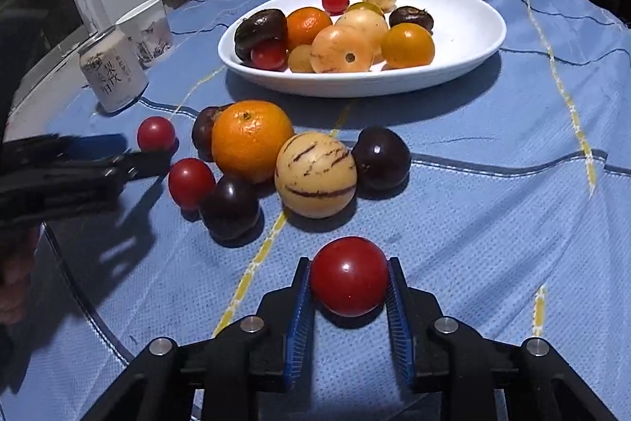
Going by the photo, to move the white oval dish at (473, 14) to where the red tomato at (349, 276) is, would you go right or left? Left
Is the red tomato at (349, 276) closer to the camera than the white oval dish at (473, 14)? Answer closer if so, farther if not. Closer
If you start at the white oval dish at (473, 14) and move toward the red tomato at (349, 276) in the picture, do you go down or up? Down
Is the red tomato at (349, 276) too big across to fit between gripper fingers set to 0.68 inches? Yes
